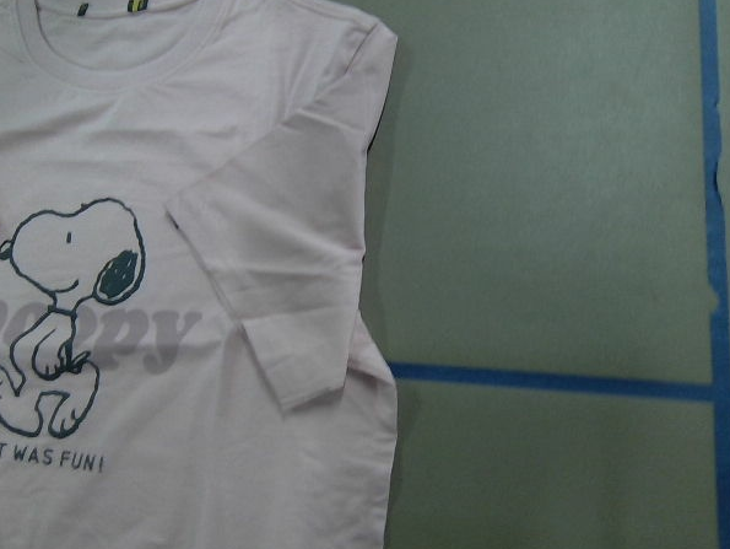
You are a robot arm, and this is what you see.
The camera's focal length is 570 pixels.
Operator: Tell me how far into the scene the spot at pixel (x=109, y=152) sits, measured from the camera.
[a] 0.422 m [b] 2.018 m [c] 0.923 m
Robot: a
Operator: Estimate how far from the lens the spot at pixel (x=76, y=297) is.
[a] 0.396 m [b] 0.182 m [c] 0.083 m
Robot: a
Operator: Which is farther away in this picture, the spot at pixel (x=328, y=42) or the spot at pixel (x=665, y=157)?
[a] the spot at pixel (x=328, y=42) [b] the spot at pixel (x=665, y=157)
Robot: a
Operator: Work out how far the spot at pixel (x=444, y=468) is from the camera's viewpoint.
[a] 0.127 m [b] 0.322 m [c] 0.202 m
Robot: b
